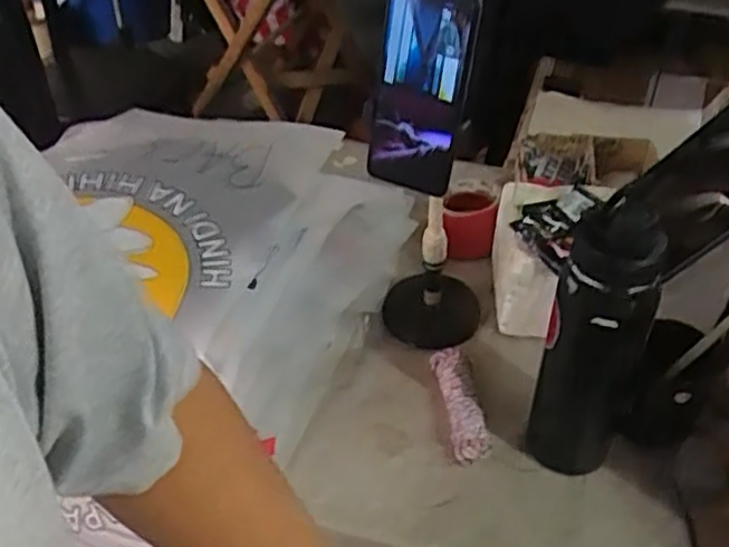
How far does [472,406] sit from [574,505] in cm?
12.9

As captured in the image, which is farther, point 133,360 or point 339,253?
point 339,253

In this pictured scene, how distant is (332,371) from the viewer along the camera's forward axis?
785 millimetres

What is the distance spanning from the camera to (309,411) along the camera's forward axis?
0.736m

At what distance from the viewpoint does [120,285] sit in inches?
13.07

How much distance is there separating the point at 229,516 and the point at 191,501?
0.070ft

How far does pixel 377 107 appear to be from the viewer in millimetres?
657

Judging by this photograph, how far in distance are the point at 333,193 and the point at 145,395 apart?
475 millimetres

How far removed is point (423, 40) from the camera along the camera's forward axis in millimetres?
618

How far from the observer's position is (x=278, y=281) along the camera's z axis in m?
0.758

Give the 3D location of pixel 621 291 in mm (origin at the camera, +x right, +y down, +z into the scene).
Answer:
(189, 14, 540)

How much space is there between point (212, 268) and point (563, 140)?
0.557 m

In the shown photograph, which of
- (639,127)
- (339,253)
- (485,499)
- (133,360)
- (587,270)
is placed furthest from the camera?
(639,127)

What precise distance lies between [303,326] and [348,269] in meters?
0.120

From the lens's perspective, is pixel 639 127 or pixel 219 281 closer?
pixel 219 281

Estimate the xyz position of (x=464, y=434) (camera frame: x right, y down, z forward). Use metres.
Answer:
(0.093, 0.150, 0.689)

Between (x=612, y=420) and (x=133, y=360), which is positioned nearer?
(x=133, y=360)

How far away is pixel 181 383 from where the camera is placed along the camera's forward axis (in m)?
0.381

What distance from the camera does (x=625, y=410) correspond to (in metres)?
0.687

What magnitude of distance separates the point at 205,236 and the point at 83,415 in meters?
0.406

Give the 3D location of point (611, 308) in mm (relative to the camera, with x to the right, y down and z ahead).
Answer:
(185, 26, 552)

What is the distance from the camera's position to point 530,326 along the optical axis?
813 millimetres

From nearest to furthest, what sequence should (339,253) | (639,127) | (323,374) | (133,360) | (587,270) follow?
1. (133,360)
2. (587,270)
3. (323,374)
4. (339,253)
5. (639,127)
